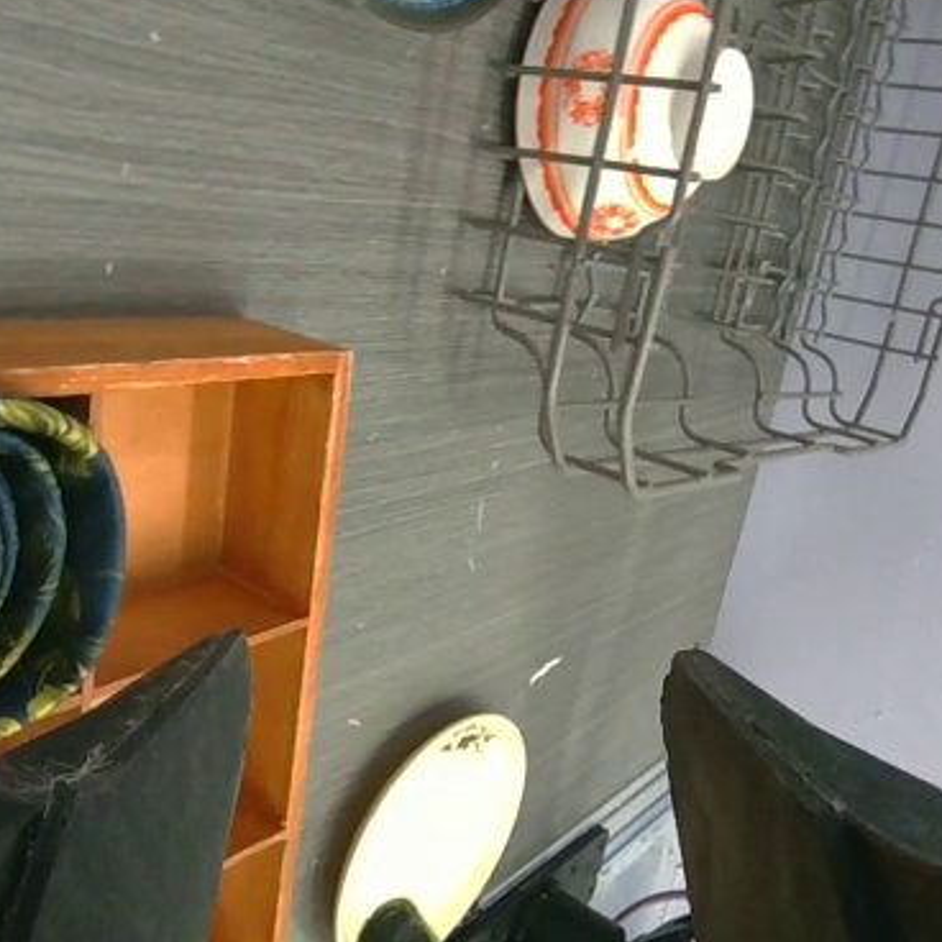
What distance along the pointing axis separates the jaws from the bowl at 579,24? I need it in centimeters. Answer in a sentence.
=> To be level with the bowl at 579,24, the gripper must still advance 31.0 cm.
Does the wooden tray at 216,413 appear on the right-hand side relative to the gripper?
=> no
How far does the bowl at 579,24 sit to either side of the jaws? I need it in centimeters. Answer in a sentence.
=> The side offset from the fingertips to the bowl at 579,24 works out to 4.3 cm to the right.
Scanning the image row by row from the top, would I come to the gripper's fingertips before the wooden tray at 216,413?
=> No.
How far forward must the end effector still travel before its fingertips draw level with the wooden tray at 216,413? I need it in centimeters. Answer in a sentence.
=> The gripper's remaining advance to be level with the wooden tray at 216,413 is 15.8 cm.
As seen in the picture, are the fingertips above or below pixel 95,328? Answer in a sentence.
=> The fingertips appear below pixel 95,328 in the picture.
